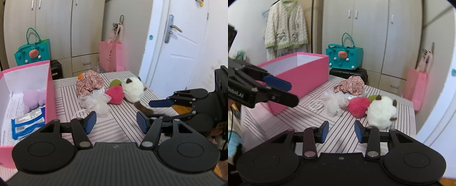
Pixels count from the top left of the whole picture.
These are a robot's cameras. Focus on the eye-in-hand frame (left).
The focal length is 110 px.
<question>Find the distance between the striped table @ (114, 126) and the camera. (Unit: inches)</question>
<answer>It's about 10.5 in away.</answer>
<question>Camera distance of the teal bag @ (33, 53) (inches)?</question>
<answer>It's roughly 23.1 in from the lens.</answer>
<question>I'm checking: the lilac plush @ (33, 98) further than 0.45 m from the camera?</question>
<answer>Nope.</answer>
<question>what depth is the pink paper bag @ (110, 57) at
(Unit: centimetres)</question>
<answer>Around 86.8 cm.</answer>
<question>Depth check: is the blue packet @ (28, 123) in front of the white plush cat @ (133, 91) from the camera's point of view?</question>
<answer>Yep.</answer>
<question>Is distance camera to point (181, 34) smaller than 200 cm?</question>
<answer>Yep.</answer>
